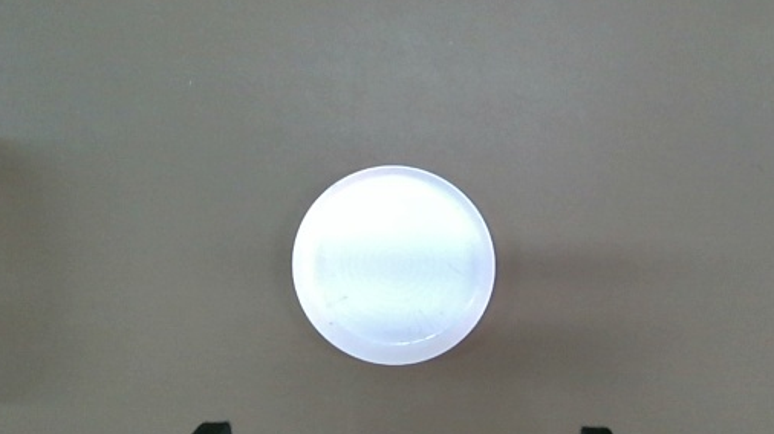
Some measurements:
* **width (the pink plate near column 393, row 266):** 187mm
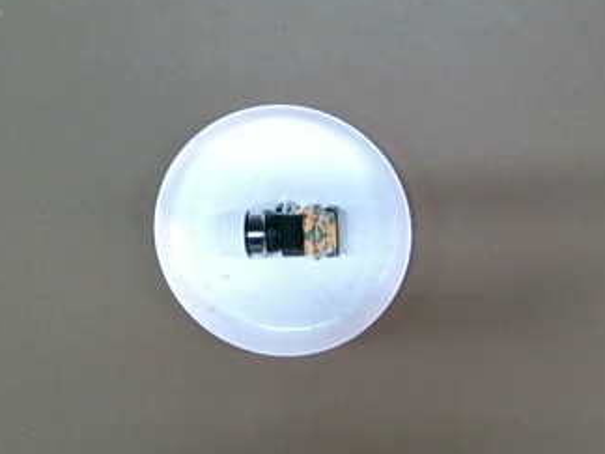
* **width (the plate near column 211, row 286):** 187mm
